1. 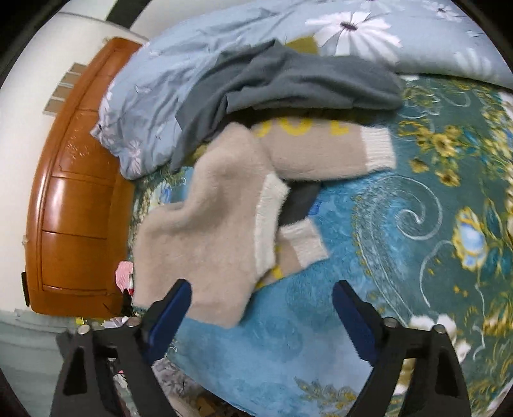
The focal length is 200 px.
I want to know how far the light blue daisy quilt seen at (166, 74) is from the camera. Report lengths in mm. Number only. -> 494
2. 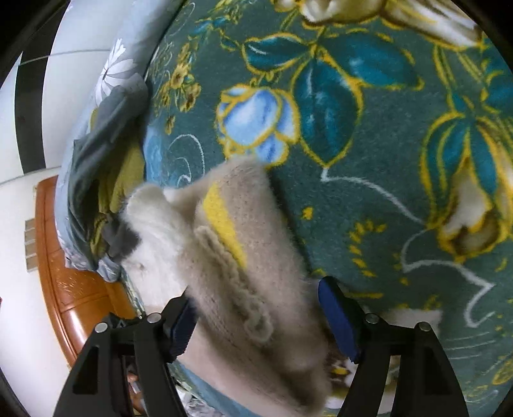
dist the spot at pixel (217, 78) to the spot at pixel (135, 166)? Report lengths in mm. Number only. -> 228
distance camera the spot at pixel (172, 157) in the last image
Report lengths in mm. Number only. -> 214
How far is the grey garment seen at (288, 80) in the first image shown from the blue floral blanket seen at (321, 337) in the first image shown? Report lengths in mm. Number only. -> 399
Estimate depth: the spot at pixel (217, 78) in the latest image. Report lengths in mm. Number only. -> 137
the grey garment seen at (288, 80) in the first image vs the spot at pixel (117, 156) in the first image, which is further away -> spot at pixel (117, 156) in the first image
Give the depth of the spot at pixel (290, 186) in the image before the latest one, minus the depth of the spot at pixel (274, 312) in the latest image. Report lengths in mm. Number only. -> 211
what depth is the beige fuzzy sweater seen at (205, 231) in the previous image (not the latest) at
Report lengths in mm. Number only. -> 284
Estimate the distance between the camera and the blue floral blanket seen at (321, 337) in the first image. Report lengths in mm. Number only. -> 279
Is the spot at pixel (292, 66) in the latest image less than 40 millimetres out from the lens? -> No.
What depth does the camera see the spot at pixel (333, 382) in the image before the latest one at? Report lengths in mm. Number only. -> 239
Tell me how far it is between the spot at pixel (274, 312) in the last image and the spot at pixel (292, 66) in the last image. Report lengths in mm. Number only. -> 151
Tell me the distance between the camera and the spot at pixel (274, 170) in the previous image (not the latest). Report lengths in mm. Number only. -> 268
